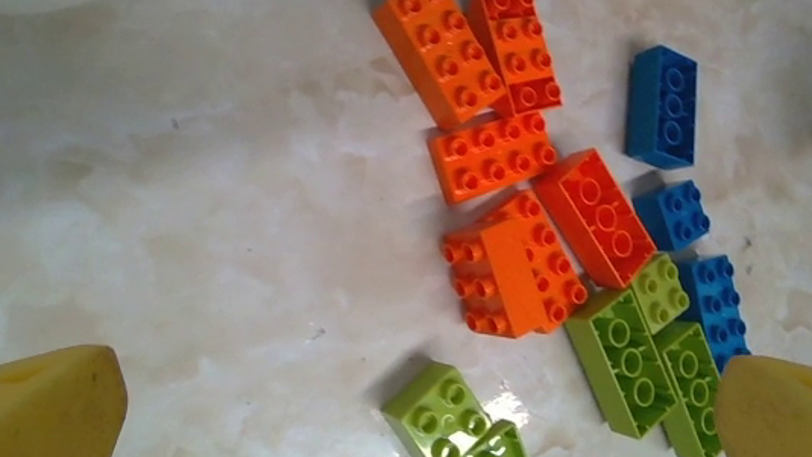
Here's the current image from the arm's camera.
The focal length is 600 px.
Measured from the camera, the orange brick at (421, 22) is 10.5 inches away.
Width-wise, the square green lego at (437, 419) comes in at 1.3 inches.
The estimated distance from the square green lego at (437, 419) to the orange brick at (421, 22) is 6.6 inches.
